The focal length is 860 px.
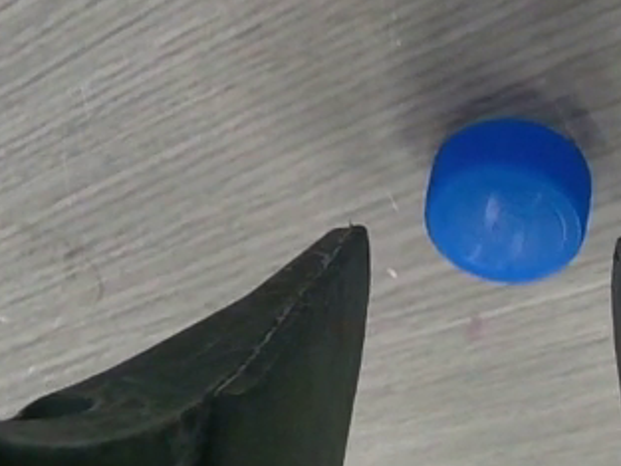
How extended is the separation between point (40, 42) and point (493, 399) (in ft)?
0.408

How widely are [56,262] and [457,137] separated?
10.5cm

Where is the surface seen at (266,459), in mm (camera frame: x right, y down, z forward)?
(-4, 23, 94)

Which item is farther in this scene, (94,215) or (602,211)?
(94,215)

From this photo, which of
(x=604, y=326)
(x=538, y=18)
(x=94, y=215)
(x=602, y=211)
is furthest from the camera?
(x=94, y=215)

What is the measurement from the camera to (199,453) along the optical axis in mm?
75

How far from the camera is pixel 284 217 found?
0.183 metres

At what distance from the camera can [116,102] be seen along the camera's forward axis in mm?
174

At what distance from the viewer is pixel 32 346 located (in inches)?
9.40

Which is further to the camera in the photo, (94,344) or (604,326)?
(94,344)

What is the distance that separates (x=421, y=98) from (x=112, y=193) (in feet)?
0.241

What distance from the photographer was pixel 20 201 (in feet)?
0.663

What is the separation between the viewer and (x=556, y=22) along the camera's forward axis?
13.4 cm

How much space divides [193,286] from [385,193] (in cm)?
5.7

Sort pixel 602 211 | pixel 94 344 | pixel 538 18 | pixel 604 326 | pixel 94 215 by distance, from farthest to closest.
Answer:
pixel 94 344 > pixel 94 215 > pixel 604 326 > pixel 602 211 > pixel 538 18

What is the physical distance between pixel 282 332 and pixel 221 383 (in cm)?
1.6

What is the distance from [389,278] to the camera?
0.186 meters

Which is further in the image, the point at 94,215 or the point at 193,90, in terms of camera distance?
the point at 94,215

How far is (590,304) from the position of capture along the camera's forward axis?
17.5 centimetres

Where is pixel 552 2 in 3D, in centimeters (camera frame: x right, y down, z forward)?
(3.9, -3.7, 13.2)

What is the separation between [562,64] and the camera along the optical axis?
5.46 inches

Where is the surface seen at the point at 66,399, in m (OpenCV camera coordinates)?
(-0.022, 0.015, 0.088)

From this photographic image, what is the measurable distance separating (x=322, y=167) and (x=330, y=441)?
0.200 ft
